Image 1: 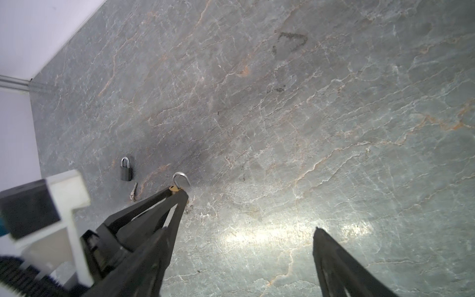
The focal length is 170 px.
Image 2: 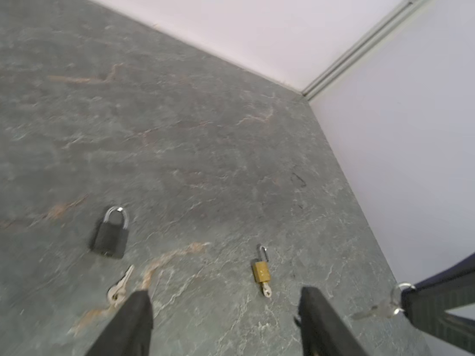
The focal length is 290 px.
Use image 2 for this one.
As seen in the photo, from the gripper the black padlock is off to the left.
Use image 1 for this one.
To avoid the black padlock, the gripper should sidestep right.
